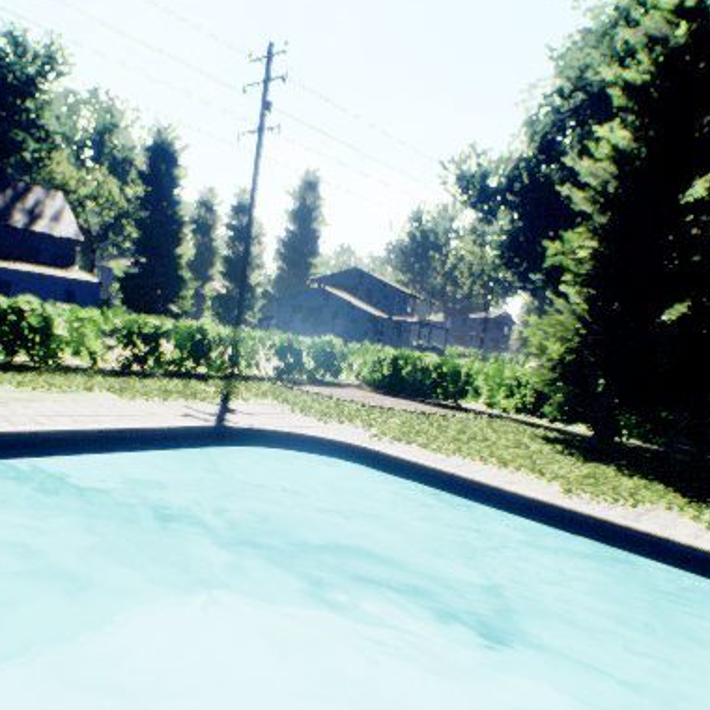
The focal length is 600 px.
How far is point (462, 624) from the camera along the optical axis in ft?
32.9

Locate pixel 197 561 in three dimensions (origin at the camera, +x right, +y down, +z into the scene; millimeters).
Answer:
(-3172, 4174, 11374)

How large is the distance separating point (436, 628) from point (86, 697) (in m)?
5.95

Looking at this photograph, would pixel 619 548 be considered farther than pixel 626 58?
No

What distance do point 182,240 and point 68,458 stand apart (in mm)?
40873

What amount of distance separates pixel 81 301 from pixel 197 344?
33198 millimetres

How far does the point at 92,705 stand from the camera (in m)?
6.81

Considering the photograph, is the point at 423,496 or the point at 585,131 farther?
the point at 585,131

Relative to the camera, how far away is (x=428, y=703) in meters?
7.90

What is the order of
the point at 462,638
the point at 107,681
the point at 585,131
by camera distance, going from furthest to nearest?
the point at 585,131 → the point at 462,638 → the point at 107,681

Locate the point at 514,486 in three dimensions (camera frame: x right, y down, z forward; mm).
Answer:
(2609, 2228, 9929)

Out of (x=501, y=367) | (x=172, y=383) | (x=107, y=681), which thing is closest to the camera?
(x=107, y=681)

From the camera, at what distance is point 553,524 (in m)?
9.23

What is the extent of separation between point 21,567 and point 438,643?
6.92 m

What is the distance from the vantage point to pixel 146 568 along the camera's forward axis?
34.4 feet

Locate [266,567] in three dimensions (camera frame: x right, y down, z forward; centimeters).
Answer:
(-187, 450, 1204)

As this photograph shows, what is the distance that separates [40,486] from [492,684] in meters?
7.57

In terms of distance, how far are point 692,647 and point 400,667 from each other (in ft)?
13.0

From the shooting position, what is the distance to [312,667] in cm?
842

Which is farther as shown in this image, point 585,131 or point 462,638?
point 585,131

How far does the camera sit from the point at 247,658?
8.44m

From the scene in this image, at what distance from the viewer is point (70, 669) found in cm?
750

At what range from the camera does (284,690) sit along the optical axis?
773 cm
